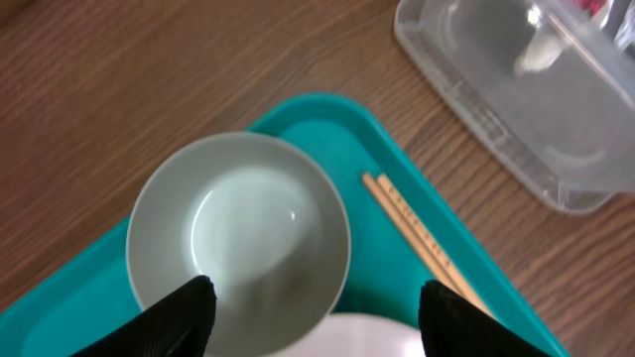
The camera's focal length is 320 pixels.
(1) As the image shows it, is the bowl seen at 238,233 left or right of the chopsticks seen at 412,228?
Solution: Left.
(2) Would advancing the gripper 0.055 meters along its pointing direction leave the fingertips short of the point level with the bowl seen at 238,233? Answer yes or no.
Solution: Yes.
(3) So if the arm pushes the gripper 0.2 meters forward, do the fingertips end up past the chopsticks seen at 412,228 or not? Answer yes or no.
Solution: Yes.
